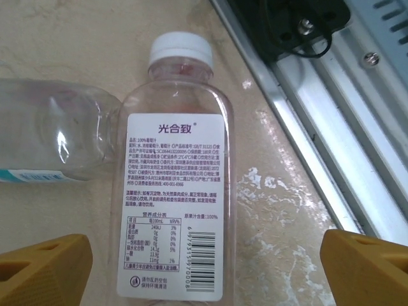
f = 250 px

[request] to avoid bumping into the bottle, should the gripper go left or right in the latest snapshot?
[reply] right
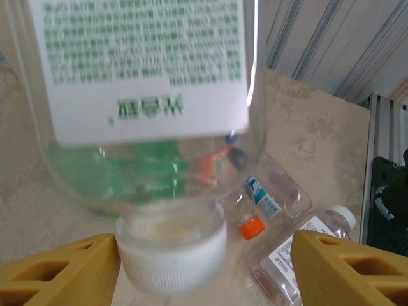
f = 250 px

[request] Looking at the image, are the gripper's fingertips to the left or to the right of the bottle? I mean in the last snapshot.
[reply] left
